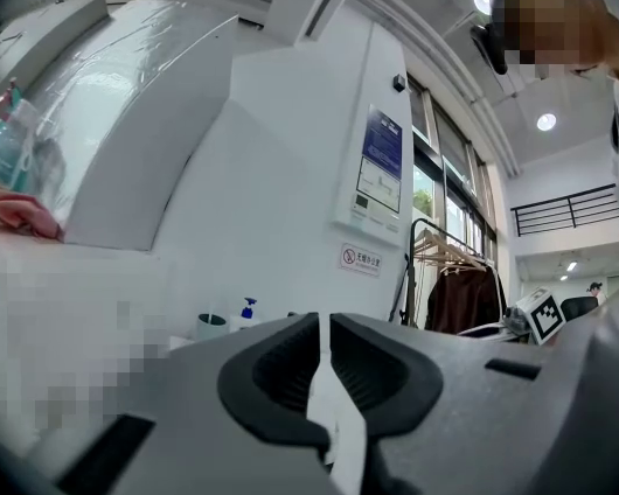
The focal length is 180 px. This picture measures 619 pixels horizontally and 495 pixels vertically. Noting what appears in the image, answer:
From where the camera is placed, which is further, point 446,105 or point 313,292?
point 446,105

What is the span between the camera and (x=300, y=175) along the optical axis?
70.0cm

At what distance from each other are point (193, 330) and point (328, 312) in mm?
509

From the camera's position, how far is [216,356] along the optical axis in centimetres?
6.1

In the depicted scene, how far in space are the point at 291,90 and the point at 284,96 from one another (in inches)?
2.77

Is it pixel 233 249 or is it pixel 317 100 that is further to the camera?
pixel 317 100

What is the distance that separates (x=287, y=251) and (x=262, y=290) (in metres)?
0.169

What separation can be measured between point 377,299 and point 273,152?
834 millimetres

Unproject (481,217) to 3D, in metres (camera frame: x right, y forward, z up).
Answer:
(3.071, 2.308, 0.465)

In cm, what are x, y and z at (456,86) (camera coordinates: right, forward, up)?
(292.1, 199.0, 318.6)

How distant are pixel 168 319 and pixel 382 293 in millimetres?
906

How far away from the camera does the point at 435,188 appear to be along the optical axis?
1.784 metres

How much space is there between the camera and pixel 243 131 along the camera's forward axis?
605 mm

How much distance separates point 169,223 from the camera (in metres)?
0.502

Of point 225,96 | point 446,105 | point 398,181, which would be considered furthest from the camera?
point 446,105

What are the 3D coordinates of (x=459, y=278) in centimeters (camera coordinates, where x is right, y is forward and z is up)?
(116.1, 110.9, -27.0)

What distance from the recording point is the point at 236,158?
1.953 ft

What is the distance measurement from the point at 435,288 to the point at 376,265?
91.5 centimetres

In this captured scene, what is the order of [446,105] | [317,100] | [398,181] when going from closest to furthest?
1. [317,100]
2. [398,181]
3. [446,105]

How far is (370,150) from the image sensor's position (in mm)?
834

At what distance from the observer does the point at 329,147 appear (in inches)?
30.15

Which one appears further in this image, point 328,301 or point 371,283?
point 371,283

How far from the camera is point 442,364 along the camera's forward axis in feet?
0.151
